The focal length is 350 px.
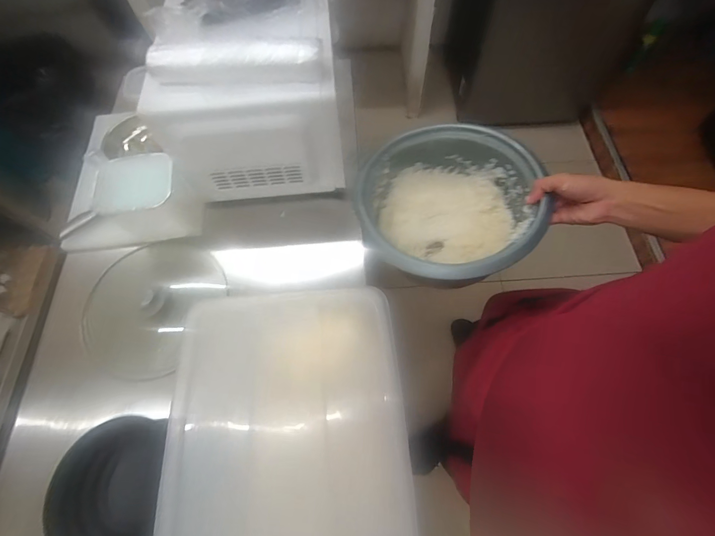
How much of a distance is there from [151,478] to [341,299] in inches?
15.59

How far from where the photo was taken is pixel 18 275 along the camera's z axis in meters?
1.304

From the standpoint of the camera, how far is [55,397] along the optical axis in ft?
4.550

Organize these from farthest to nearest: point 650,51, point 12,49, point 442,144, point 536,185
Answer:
point 650,51, point 12,49, point 442,144, point 536,185

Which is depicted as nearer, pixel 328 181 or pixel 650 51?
pixel 328 181

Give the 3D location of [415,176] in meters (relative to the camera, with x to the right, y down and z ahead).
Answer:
(0.111, -0.174, 0.665)

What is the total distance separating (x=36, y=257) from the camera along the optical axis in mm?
1356

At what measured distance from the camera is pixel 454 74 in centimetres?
177.3

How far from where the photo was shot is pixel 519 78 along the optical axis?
185.8 cm

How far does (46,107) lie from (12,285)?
78.3 cm

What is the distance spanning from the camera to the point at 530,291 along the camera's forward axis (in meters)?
0.576

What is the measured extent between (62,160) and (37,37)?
1.566 ft

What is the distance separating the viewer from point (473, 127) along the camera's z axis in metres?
0.582

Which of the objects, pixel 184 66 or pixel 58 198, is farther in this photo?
pixel 58 198

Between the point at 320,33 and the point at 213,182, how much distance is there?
0.320 meters

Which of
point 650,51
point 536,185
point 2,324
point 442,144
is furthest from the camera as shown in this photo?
point 650,51

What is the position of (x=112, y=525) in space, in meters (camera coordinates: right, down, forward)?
(-0.321, 0.339, 0.457)

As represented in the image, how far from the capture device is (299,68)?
49.7 centimetres

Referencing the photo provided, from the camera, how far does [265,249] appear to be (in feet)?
2.164

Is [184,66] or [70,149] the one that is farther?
[70,149]

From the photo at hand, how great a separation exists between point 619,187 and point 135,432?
78.1 cm

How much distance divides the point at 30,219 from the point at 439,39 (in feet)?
6.374

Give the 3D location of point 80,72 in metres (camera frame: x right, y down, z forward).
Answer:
(-1.248, -0.883, 1.570)
